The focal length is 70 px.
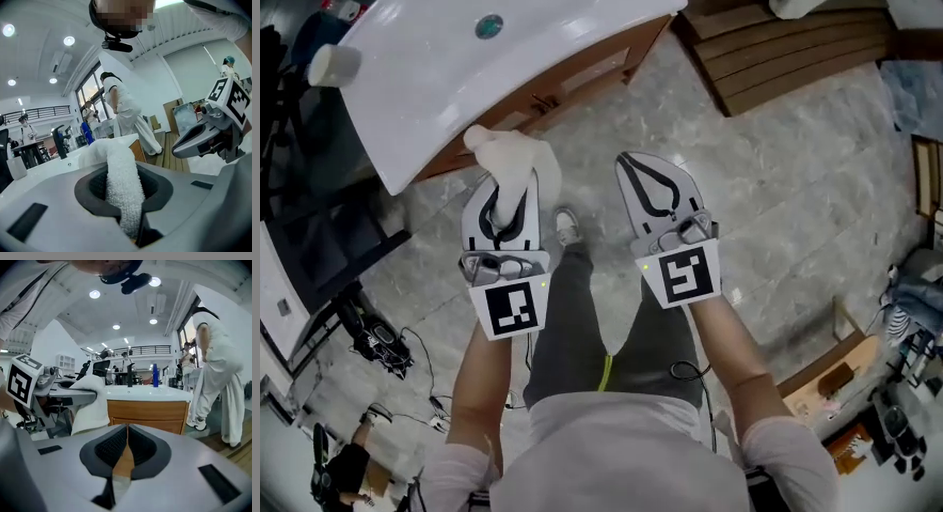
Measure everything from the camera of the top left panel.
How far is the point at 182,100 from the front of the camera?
6.654ft

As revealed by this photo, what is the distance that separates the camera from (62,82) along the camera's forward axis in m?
4.496

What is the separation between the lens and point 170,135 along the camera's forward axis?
2.111 metres

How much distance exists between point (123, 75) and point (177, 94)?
2.246m

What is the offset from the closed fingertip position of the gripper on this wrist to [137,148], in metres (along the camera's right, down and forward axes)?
(0.064, 0.062, 0.264)

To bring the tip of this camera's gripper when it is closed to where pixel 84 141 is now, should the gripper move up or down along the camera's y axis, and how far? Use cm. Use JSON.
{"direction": "down", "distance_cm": 126.9}

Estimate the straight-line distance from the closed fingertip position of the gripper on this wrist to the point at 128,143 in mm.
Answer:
215

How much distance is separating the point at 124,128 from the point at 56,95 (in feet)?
27.108

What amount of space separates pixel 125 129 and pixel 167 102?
6.889ft

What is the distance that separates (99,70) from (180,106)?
4.783 meters

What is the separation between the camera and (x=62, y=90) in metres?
5.246

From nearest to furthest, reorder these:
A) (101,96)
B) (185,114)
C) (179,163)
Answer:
(179,163)
(185,114)
(101,96)

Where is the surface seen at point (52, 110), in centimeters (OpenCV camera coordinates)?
(-638.2, -138.2, 473.3)

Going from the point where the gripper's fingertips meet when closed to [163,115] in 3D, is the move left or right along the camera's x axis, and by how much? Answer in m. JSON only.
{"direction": "right", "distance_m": 1.305}

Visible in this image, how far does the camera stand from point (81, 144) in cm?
583.3

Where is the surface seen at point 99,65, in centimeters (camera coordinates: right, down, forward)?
(-159.7, -386.7, 373.9)

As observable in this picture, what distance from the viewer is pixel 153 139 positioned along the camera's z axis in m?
1.130

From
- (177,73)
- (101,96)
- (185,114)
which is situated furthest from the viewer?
(101,96)

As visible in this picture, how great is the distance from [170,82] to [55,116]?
7.834 m

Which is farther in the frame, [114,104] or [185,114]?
[185,114]

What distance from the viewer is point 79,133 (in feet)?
18.995

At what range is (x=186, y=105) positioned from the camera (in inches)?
62.86

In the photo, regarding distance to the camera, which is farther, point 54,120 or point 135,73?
point 54,120

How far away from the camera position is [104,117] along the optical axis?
14.275ft

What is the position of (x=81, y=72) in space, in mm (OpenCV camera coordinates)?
(-3211, -3930, 4149)

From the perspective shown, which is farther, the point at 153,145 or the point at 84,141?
the point at 84,141

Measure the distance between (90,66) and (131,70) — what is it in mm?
3353
